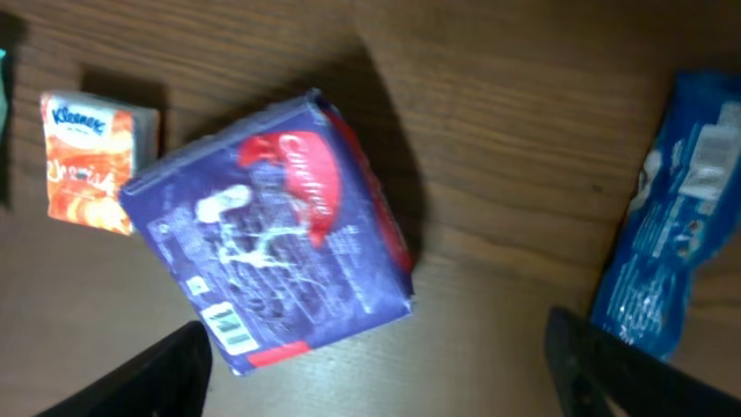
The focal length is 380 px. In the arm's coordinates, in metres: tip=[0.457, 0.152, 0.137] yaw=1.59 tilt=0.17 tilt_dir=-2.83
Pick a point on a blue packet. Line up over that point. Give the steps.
Blue packet: pixel (683, 209)
Where the gripper would land: (377, 231)
Offset right in the image ≈ 0.162 m
Offset up in the image ≈ 0.007 m
Image right, in the arm's axes = (cos(yaw), sin(yaw)) = (cos(1.59), sin(1.59)) = (-0.019, 1.000)
Image up, in the arm's axes = (-sin(yaw), cos(yaw)) = (-1.000, -0.019)
Move = offset right × image right + offset up × image up = 0.162 × (-0.019, 1.000) + 0.007 × (-1.000, -0.019) = (-0.010, 0.162) m
Target = tip + move = (0.457, 0.152) + (-0.010, 0.162) = (0.447, 0.314) m
Distance to move = √((-0.010)² + 0.162²) = 0.162 m
Already lined up (within 0.02 m)? 0.162 ≥ 0.02, so no
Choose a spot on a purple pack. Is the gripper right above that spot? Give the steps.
Purple pack: pixel (256, 209)
Where the gripper would land: (377, 231)
Offset right in the image ≈ -0.058 m
Offset up in the image ≈ 0.010 m
Image right, in the arm's axes = (cos(yaw), sin(yaw)) = (cos(1.59), sin(1.59)) = (-0.019, 1.000)
Image up, in the arm's axes = (-sin(yaw), cos(yaw)) = (-1.000, -0.019)
Move = offset right × image right + offset up × image up = -0.058 × (-0.019, 1.000) + 0.010 × (-1.000, -0.019) = (-0.009, -0.058) m
Target = tip + move = (0.457, 0.152) + (-0.009, -0.058) = (0.448, 0.094) m
Distance to move = √((-0.009)² + (-0.058)²) = 0.059 m
Lined up (within 0.02 m)? 0.059 ≥ 0.02, so no
